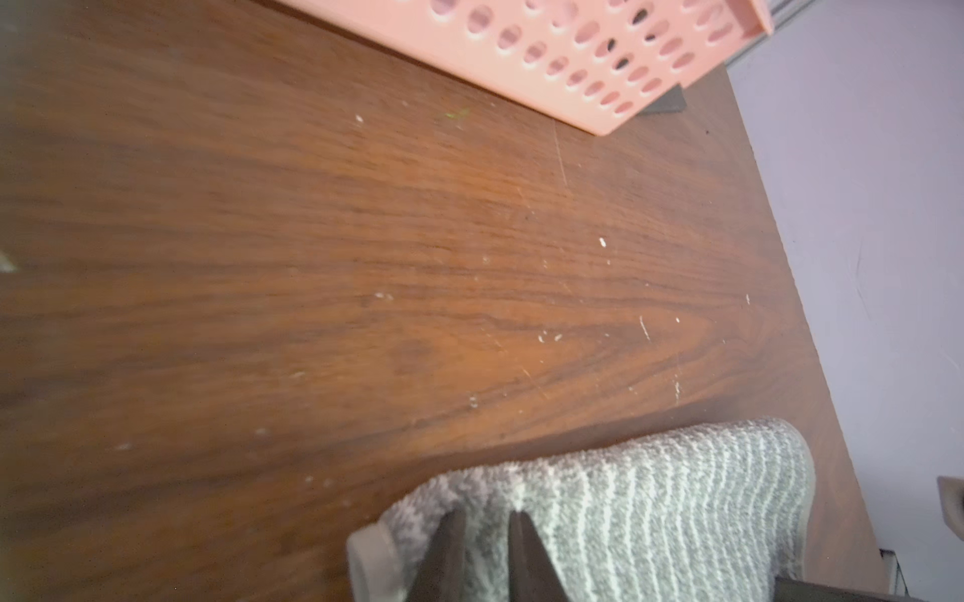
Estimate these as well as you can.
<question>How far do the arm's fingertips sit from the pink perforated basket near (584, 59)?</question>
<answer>The pink perforated basket is 0.17 m away.</answer>
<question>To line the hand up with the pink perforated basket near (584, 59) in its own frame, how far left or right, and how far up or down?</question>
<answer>Move 0.04 m right and 0.12 m up.</answer>
